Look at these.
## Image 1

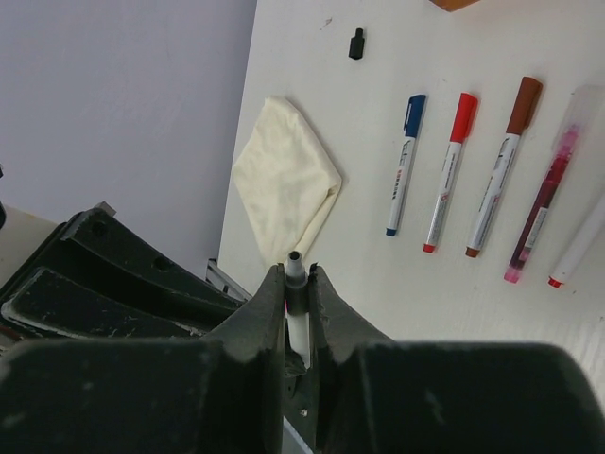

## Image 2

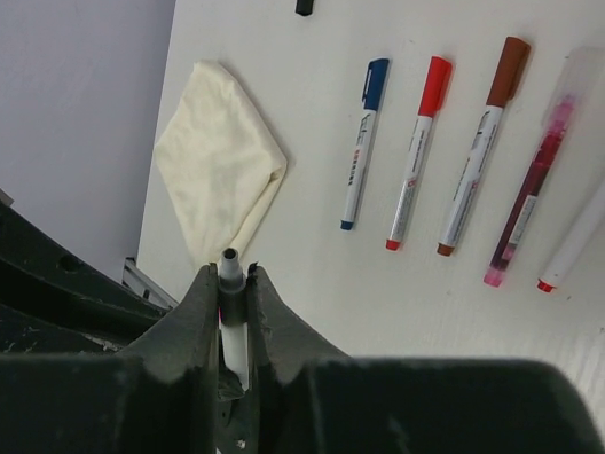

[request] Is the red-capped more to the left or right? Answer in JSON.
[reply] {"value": "right"}
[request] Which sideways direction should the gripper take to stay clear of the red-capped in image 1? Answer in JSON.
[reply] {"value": "left"}
